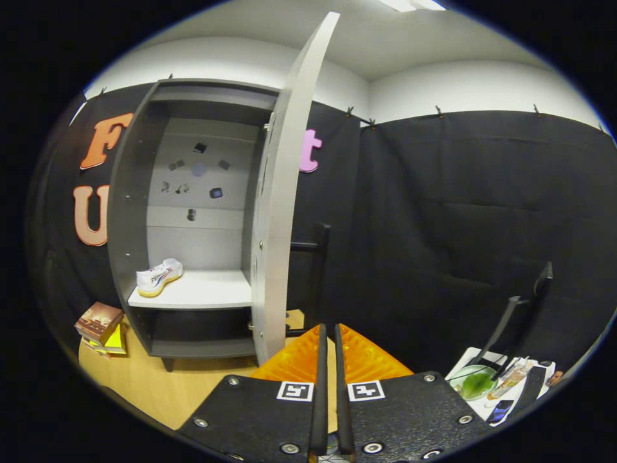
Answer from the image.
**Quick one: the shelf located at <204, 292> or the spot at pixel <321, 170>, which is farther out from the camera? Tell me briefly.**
That's the spot at pixel <321, 170>.

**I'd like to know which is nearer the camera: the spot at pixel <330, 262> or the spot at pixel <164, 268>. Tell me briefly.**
I'd say the spot at pixel <164, 268>.

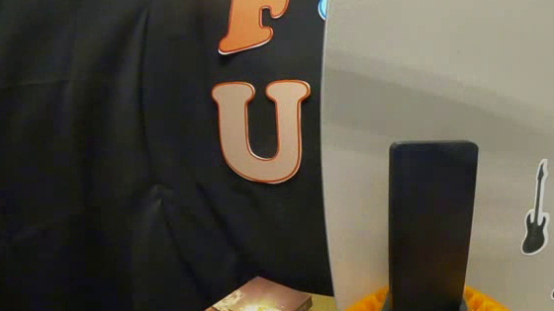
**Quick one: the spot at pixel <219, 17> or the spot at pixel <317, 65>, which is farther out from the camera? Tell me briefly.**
That's the spot at pixel <219, 17>.

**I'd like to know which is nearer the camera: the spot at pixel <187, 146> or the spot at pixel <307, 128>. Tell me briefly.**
I'd say the spot at pixel <307, 128>.

